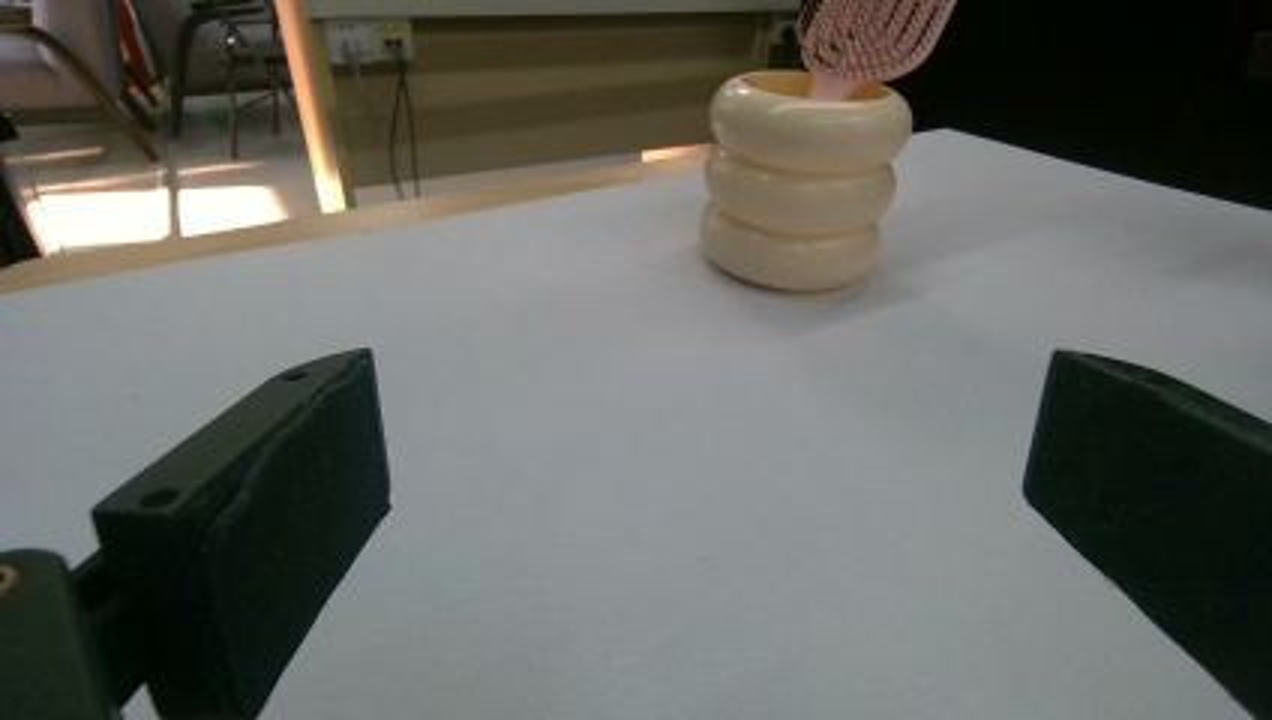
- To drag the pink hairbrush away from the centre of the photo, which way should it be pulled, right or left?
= right
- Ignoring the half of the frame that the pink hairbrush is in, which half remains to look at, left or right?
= left
